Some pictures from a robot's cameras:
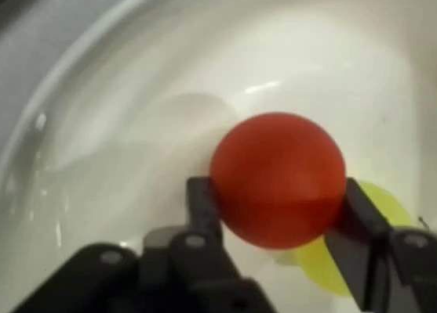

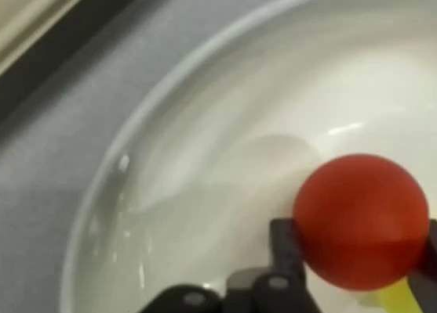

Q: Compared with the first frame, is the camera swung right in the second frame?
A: No
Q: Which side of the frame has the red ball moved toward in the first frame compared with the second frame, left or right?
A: Left
